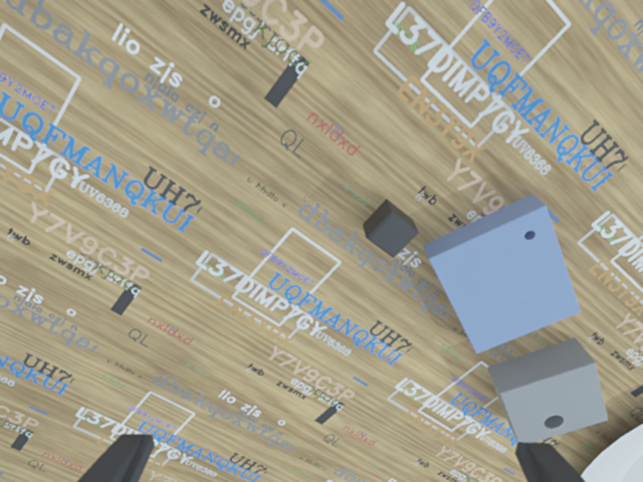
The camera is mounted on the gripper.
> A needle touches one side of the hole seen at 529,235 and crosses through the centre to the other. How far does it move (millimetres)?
6
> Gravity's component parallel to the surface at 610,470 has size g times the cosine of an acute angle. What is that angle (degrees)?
80
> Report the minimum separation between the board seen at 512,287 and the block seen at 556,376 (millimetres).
33
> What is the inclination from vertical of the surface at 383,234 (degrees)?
89
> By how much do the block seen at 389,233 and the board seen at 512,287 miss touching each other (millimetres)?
18
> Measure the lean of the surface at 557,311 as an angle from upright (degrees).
90
